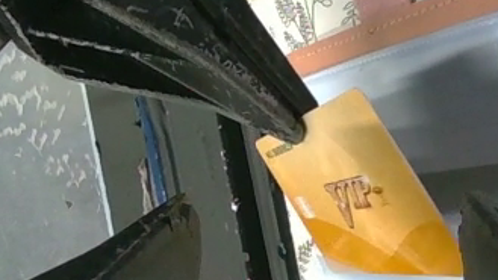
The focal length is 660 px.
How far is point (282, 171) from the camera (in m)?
0.208
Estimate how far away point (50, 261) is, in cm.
45.2
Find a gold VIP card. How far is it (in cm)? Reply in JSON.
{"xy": [347, 177], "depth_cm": 18.3}
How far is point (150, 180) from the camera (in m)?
0.333
